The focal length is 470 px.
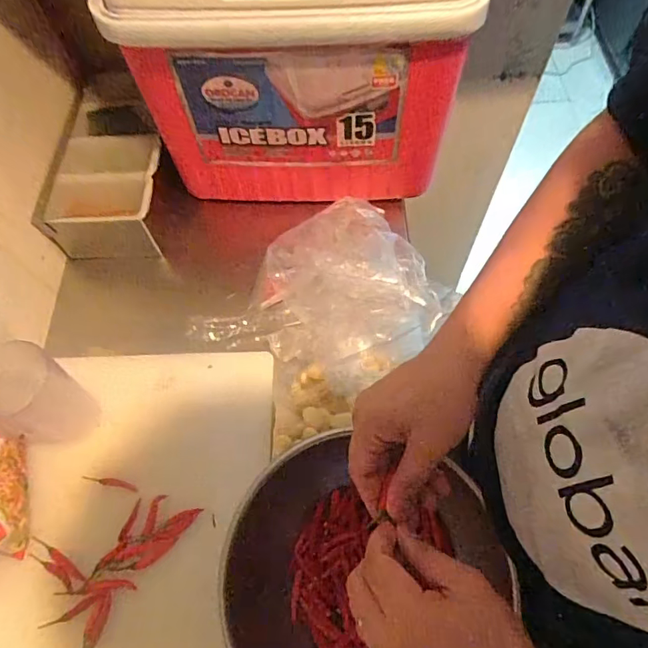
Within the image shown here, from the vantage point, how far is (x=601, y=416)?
248 millimetres

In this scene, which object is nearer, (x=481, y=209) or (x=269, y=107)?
(x=269, y=107)

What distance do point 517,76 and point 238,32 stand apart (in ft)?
1.804

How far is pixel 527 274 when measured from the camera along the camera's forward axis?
344 mm

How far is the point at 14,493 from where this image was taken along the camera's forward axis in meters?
0.492

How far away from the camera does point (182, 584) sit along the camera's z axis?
1.621 ft

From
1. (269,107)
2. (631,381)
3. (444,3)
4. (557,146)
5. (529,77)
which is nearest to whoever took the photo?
(631,381)

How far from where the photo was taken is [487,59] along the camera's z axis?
76.1 centimetres

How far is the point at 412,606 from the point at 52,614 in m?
0.386

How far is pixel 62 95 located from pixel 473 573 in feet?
2.574

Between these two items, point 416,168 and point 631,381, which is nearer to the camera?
point 631,381

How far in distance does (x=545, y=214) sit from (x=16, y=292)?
0.574m

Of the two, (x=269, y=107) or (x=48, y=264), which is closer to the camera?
(x=269, y=107)

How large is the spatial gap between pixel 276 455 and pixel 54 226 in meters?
0.432

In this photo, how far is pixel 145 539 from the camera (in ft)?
1.589

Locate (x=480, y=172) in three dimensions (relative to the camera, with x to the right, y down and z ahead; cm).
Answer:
(32.0, -31.0, 96.5)

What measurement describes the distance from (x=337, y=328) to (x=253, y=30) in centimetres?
31.5

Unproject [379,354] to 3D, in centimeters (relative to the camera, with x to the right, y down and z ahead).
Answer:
(6.3, 3.5, 53.4)

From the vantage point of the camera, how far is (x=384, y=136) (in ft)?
1.939

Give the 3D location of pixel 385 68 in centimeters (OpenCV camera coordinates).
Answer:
(6.6, -27.4, 50.5)

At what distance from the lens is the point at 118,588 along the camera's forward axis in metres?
0.477

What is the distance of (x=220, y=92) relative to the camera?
0.545 meters

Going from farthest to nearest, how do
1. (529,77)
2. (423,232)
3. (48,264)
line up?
(423,232) → (529,77) → (48,264)
